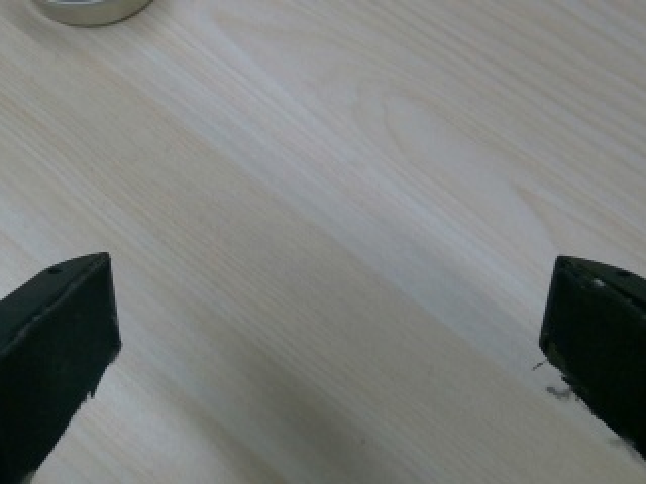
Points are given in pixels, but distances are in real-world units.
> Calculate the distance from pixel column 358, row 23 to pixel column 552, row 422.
190mm
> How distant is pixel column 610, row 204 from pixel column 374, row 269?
109mm
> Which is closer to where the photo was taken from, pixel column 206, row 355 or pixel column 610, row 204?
pixel column 206, row 355
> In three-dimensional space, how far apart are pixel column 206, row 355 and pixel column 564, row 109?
192mm
